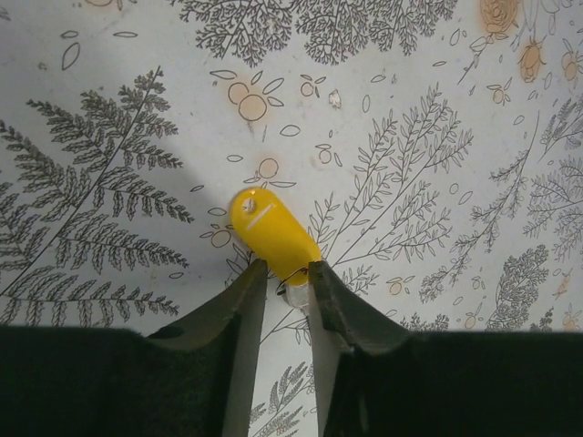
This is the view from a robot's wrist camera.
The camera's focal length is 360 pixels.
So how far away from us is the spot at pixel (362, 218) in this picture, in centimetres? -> About 16.9 centimetres.
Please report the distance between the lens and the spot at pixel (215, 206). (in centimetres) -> About 13.8 centimetres.
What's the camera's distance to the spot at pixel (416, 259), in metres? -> About 0.189 metres.
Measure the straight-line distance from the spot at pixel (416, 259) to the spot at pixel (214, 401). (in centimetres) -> About 15.4 centimetres.
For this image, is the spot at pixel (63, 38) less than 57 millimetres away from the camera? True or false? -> False.
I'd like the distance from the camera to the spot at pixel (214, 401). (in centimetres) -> About 5.8 centimetres.
